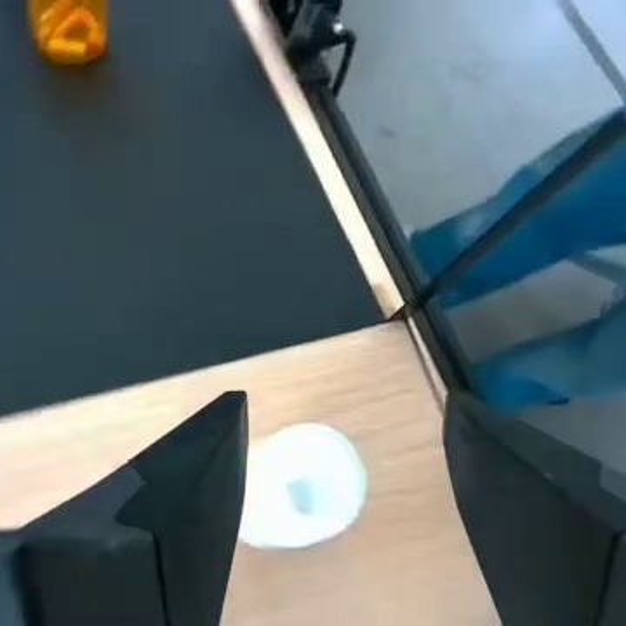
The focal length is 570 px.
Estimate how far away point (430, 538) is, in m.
0.216
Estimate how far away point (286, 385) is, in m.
0.226
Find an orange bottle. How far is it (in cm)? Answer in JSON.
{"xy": [77, 46], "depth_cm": 31.2}
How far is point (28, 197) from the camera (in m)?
0.280
